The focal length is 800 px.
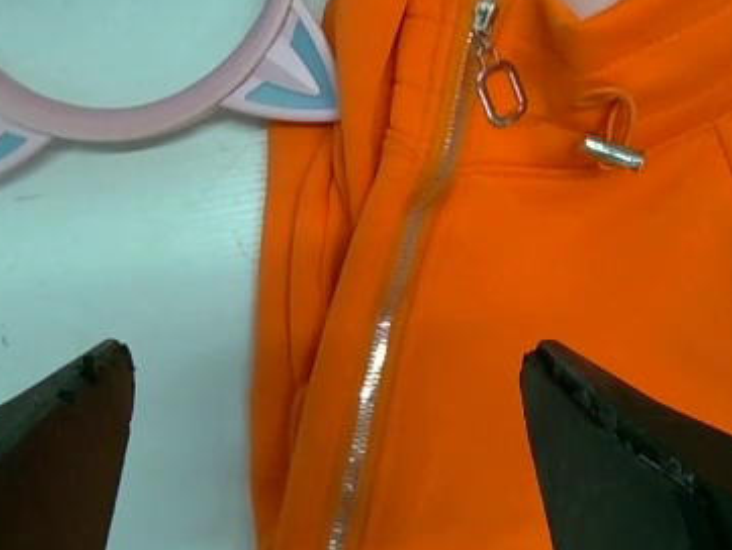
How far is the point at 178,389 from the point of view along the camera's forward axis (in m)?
0.350

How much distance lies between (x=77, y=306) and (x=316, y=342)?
0.110 meters

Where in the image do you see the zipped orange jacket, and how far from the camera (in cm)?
[650, 308], 30.8 cm

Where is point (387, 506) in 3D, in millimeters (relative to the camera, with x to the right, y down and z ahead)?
(8, 88, 309)

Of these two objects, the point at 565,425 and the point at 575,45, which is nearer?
the point at 565,425

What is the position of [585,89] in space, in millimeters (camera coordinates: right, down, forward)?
(77, -65, 278)

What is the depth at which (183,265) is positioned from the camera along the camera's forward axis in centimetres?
34.7

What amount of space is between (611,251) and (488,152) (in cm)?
6.1

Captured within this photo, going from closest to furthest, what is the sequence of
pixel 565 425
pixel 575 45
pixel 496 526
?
pixel 565 425
pixel 575 45
pixel 496 526

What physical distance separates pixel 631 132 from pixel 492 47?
2.38 inches

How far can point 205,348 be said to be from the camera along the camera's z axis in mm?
350

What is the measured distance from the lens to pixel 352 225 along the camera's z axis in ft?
1.024

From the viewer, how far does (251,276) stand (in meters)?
0.349

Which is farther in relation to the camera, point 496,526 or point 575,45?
point 496,526

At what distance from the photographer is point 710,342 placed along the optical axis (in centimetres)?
30.4

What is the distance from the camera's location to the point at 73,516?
4.49 inches

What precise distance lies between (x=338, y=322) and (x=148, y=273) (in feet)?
0.309

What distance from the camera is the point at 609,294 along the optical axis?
12.26 inches
